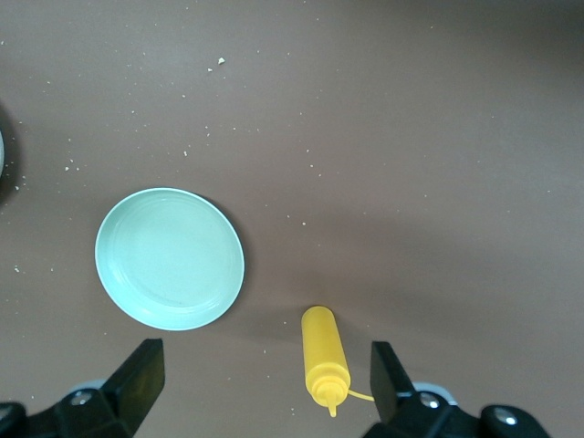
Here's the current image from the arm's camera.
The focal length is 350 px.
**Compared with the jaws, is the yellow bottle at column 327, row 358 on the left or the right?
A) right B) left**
A)

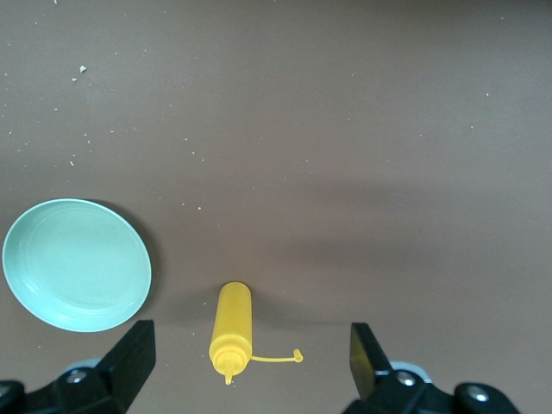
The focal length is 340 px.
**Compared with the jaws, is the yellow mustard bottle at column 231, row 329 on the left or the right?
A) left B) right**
A)

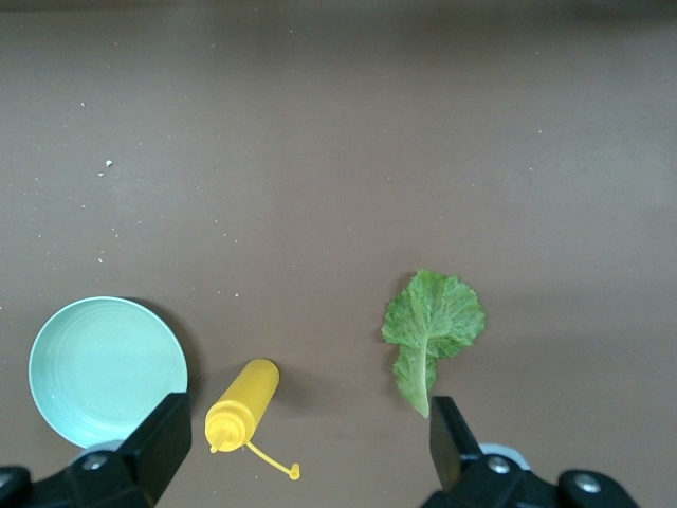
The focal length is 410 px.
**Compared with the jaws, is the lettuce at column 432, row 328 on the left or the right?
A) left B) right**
B)

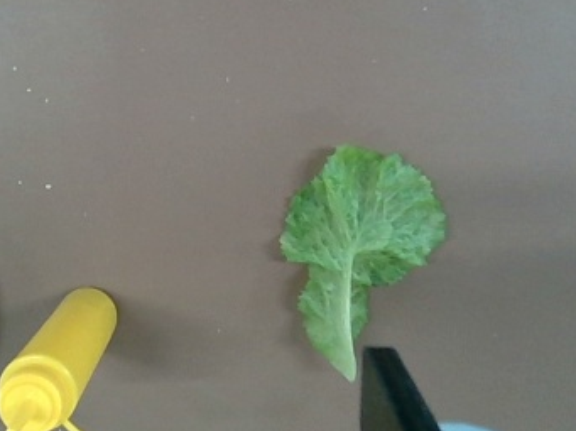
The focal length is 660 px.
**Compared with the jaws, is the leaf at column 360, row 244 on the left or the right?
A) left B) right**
B)

